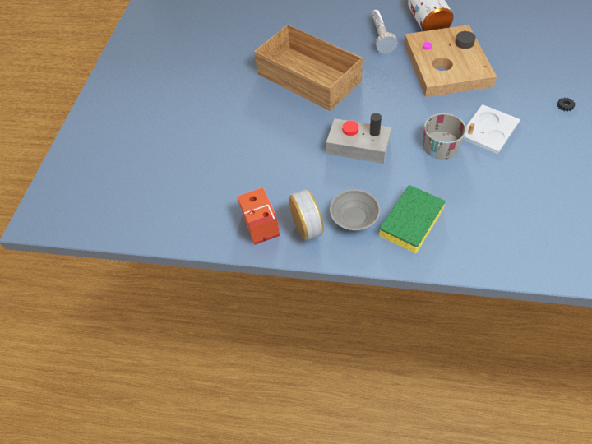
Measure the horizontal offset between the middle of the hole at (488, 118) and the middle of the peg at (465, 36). roughly 8.6 inches
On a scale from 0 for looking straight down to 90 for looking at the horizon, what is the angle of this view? roughly 35 degrees
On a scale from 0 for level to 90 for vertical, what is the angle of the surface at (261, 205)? roughly 0 degrees
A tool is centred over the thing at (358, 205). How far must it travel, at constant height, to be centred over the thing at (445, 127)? roughly 9.7 inches
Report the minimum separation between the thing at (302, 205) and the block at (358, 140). roughly 5.5 inches
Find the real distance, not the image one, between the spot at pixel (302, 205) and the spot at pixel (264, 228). roughly 3.3 inches
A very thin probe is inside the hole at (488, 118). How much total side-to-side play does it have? roughly 1.6 inches
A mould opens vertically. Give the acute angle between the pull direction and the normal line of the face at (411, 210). roughly 0 degrees
